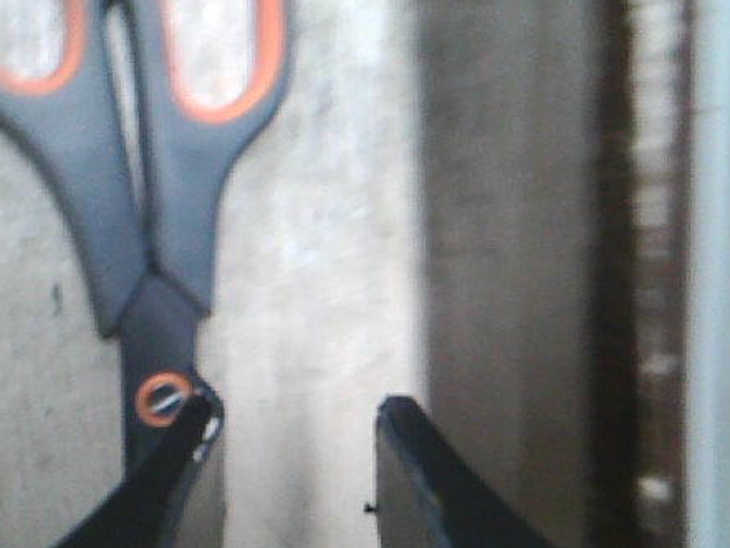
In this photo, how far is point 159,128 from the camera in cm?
14.7

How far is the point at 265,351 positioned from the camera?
16.8 centimetres

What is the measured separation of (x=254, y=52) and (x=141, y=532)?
0.346ft

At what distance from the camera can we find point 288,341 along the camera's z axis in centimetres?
17.0

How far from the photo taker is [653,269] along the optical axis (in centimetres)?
12.9

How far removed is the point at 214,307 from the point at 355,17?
68mm

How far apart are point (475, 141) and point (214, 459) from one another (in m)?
0.102

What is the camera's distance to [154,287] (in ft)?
0.490

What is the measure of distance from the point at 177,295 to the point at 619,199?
0.081 m

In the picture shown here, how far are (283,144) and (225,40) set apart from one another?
24 millimetres

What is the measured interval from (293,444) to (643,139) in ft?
0.305

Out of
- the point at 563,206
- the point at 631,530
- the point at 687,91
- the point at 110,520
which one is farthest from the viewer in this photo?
the point at 563,206

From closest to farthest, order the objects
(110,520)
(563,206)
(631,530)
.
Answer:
(110,520) < (631,530) < (563,206)

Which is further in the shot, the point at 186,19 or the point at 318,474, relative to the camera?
the point at 318,474

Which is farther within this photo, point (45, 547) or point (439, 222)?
point (439, 222)

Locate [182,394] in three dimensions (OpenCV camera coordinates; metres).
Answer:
(-0.035, 0.023, 0.154)

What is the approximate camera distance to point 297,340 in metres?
0.171

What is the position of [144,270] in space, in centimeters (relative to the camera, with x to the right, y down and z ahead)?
(-4.1, -0.1, 14.8)

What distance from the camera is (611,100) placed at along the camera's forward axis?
0.145 m

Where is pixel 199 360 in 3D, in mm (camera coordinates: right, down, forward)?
(-33, 17, 161)

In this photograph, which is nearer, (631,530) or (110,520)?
(110,520)

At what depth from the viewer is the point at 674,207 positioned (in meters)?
0.123

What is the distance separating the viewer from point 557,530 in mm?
163
